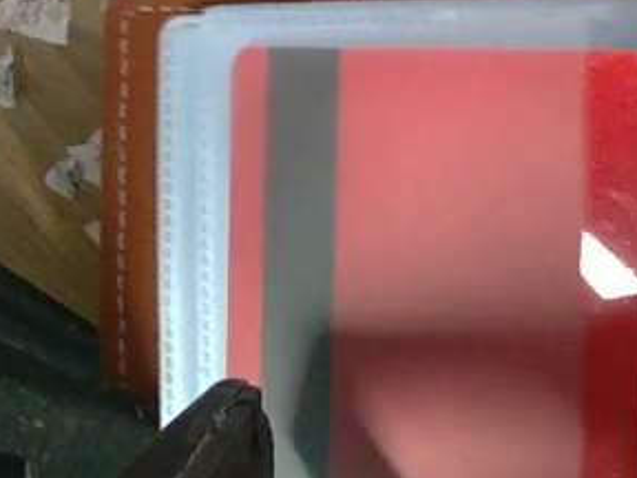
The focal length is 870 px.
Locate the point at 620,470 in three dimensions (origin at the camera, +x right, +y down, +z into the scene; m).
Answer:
(0.028, 0.021, 0.080)

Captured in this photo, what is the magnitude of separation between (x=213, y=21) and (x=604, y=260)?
0.055 metres

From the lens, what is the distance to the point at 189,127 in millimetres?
108

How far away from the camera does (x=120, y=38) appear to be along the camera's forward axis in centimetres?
11.8

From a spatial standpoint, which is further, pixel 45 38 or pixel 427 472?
pixel 45 38

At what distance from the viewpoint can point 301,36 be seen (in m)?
0.097

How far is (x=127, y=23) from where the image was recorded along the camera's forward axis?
11.7cm

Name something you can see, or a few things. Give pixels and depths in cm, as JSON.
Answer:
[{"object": "red credit card", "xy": [458, 304], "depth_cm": 8.6}]

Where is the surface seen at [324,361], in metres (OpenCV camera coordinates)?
(0.001, 0.013, 0.096)

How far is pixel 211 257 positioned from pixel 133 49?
3.1cm

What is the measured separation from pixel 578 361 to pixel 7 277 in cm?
8.0

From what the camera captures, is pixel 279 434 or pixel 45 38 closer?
pixel 279 434

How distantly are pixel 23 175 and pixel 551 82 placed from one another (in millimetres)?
97

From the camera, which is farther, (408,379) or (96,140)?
(96,140)

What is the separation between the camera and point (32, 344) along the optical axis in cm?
12.5

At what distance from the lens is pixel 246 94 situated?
98 mm

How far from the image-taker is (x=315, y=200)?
0.094 m

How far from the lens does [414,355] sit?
9.0 centimetres
